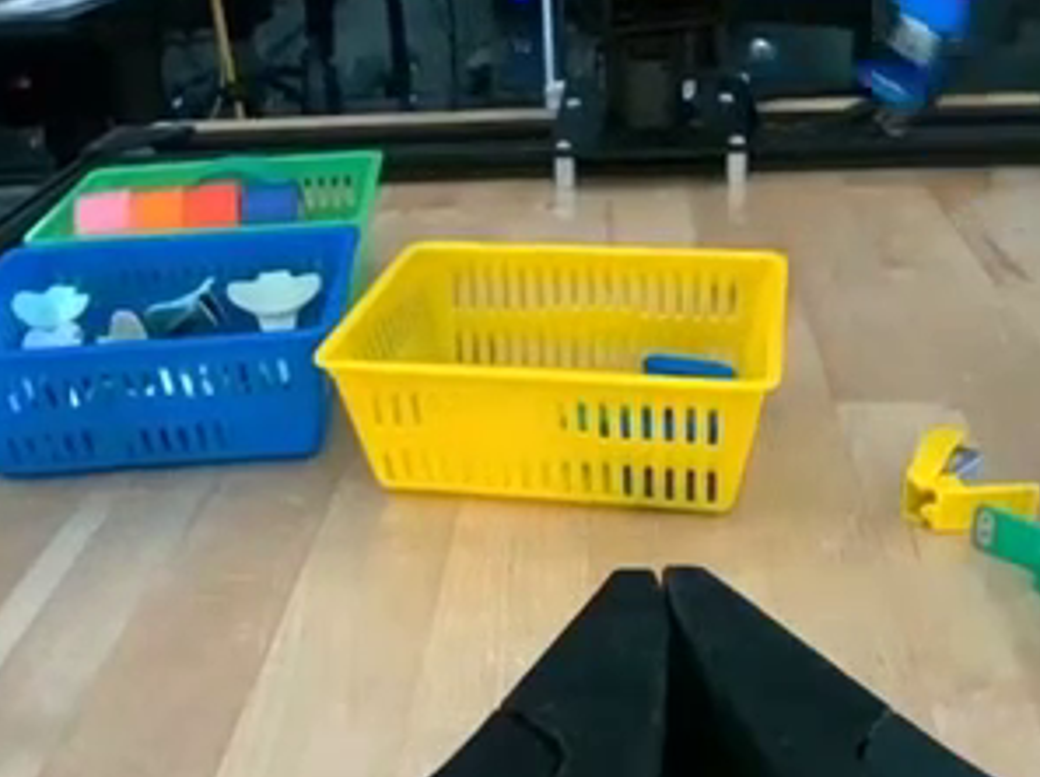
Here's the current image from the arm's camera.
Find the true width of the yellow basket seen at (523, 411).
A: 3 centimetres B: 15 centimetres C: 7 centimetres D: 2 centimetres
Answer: B
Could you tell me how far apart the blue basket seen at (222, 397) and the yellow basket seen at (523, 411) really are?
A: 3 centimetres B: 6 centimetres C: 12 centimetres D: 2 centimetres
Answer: C
